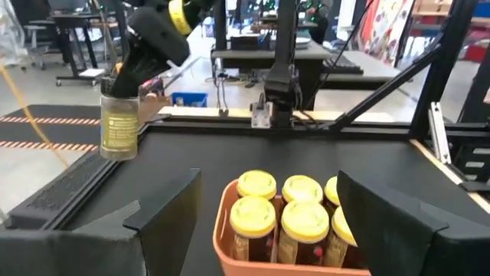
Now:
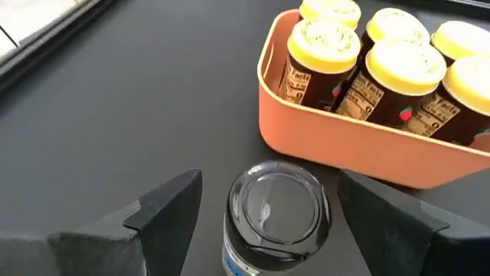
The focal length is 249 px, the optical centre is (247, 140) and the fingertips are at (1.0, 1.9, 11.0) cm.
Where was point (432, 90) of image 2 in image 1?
[325, 235]
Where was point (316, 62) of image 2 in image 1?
[248, 232]
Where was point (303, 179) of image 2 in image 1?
out of view
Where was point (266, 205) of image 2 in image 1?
out of view
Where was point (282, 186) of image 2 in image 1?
out of view
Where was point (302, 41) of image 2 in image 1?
[237, 218]
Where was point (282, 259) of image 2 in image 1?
out of view
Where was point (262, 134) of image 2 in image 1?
out of view
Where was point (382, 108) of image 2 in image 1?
[301, 251]
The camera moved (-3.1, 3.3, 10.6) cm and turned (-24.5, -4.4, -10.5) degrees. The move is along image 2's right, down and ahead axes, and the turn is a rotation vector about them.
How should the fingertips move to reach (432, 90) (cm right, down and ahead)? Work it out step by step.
Match in image 1: (325, 235)
Lens distortion: small
Without the rotation = (325, 235) rotated by (24.5, 4.4, 10.5) degrees = (332, 139)
Disparity in x = 332 - 432 = -100 px
Pixels from centre = 332 - 247 = 85 px
Depth = (focal length * move right - pixels from centre * move ahead) / disparity = (249 * (-3.1) - 85 * 10.6) / (-100) = (-771.9 - 901) / (-100) = -1672.9 / (-100) = 16.7 cm
Right of the camera ≈ 12.6 cm
Down from the camera ≈ -3.4 cm
From the fingertips = (right, down, depth) - fingertips = (12.6, -3.4, 16.7) - (1.0, 1.9, 11.0) = (11.6, -5.3, 5.7) cm
Between the fingers? no
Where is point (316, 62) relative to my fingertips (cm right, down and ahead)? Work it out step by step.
Match in image 1: (248, 232)
Lens distortion: small
Without the rotation = (248, 232) rotated by (24.5, 4.4, 10.5) degrees = (260, 123)
Disparity in y = 123 - 62 = 61 px
Pixels from centre = 123 - 140 = -17 px
Depth = (focal length * move down - pixels from centre * move ahead) / disparity = (249 * 3.3 - (-17) * 10.6) / 61 = (821.7 - (-180.2)) / 61 = 1001.9 / 61 = 16.4 cm
Right of the camera = (x - centre x) * depth / focal length = (316 - 247) * 16.4 / 249 = 4.5 cm
Down from the camera = (y - centre y) * depth / focal length = (62 - 140) * 16.4 / 249 = -5.1 cm
From the fingertips = (right, down, depth) - fingertips = (4.5, -5.1, 16.4) - (1.0, 1.9, 11.0) = (3.5, -7.0, 5.4) cm
Between the fingers? no
